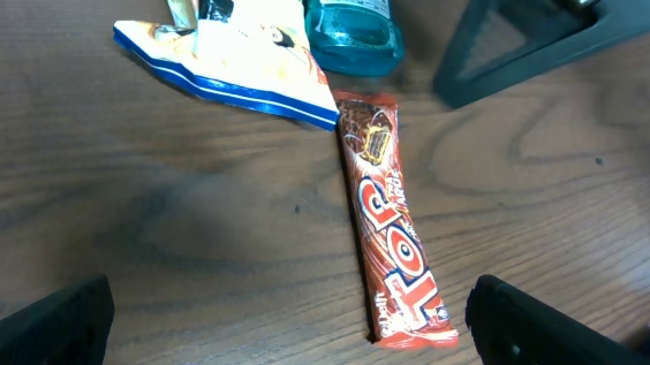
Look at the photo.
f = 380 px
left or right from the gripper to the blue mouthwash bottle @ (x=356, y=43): right
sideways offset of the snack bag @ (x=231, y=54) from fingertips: left: 3.3 cm
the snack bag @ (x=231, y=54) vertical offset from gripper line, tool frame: up: 3.4 cm
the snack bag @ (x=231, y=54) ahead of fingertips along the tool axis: 15.1 cm
